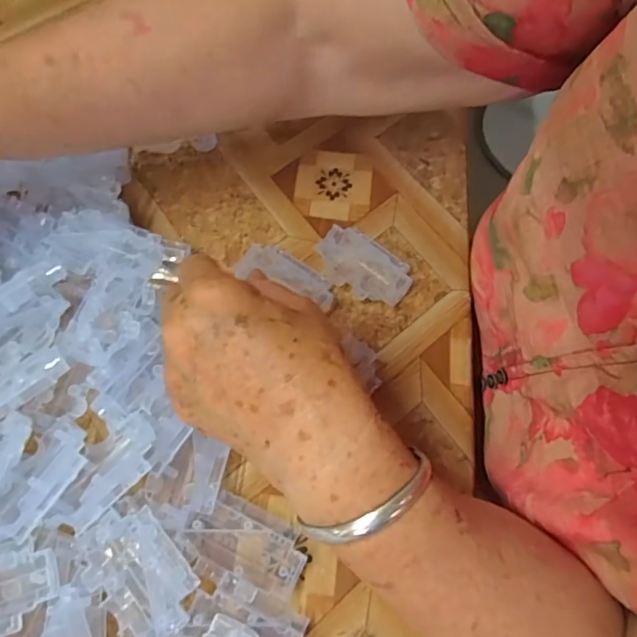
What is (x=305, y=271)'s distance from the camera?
36.5cm

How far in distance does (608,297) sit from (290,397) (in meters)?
0.157

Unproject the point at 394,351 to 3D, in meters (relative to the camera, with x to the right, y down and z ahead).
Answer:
(0.051, 0.022, 0.348)

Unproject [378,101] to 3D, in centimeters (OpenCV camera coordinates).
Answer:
(3.7, -13.3, 32.6)

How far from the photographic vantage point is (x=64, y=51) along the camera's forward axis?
27.5cm

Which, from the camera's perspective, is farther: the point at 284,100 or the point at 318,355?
the point at 284,100

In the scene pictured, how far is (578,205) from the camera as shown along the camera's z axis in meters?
0.238

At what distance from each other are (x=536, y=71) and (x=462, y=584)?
0.833 ft

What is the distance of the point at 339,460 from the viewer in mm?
218

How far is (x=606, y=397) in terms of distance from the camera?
24.5cm

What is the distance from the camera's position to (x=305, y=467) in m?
0.220

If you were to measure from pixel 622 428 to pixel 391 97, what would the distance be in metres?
0.222

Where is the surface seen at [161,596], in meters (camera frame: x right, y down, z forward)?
(-0.080, 0.142, 0.266)

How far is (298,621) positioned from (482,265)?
24.2 centimetres

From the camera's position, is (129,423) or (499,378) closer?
(129,423)

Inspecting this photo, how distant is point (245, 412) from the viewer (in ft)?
0.755

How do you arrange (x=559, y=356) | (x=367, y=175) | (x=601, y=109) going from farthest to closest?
(x=367, y=175), (x=559, y=356), (x=601, y=109)

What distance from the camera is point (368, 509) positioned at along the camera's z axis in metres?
0.217

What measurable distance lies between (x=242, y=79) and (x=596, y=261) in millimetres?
210

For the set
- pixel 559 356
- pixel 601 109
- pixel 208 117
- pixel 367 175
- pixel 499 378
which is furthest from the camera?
pixel 367 175

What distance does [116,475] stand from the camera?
0.281 m

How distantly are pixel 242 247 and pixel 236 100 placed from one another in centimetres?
10.6

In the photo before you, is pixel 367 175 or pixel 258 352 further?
pixel 367 175
